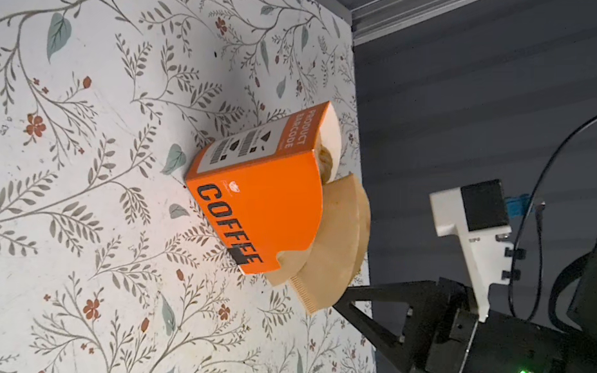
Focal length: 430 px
Prompt: By how much does the camera's distance to the outermost coffee filter at (329, 275) exceed its distance to point (118, 243)?
A: 4.3 inches
B: 8.5 inches
C: 3.1 inches
D: 6.1 inches
Response: C

Prompt: Estimate depth: the orange coffee filter box at (255, 201).
A: 25.2 inches
B: 13.3 inches
C: 47.5 inches
Response: B

Prompt: How far away from the viewer does point (565, 328) sit?
A: 4.8 inches
B: 8.1 inches
C: 13.7 inches
Response: C

Prompt: Is point (55, 75) or is point (290, 72) the farther one from the camera?
A: point (55, 75)
B: point (290, 72)
Response: B

Prompt: Depth comparison between point (482, 171) and point (222, 288): which is farther?
A: point (222, 288)
B: point (482, 171)
Response: B

Prompt: what is distance of point (574, 147) to the camera
A: 40.4 inches
B: 25.2 inches
Response: B

